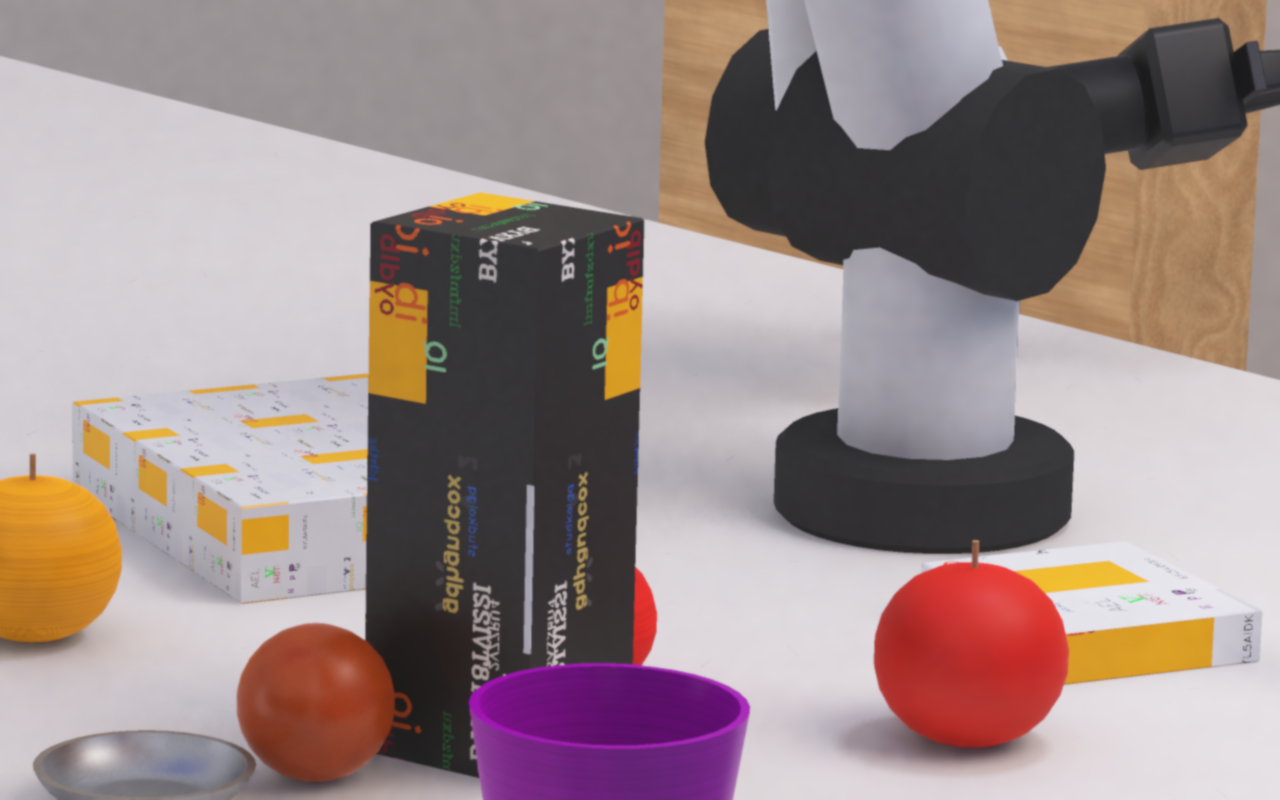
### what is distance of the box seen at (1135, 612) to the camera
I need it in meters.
Approximately 1.95 metres.

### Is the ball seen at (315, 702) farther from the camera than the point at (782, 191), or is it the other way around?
I think the point at (782, 191).

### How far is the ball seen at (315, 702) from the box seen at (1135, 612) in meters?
My estimate is 0.36 metres.

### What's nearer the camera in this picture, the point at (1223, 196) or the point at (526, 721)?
The closer one is the point at (526, 721).

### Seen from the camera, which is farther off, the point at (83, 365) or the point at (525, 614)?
My answer is the point at (83, 365).

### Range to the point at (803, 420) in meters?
2.18 metres.

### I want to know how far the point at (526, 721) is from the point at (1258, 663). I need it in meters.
About 0.44 metres apart.

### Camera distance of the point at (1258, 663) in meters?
1.97 metres from the camera.

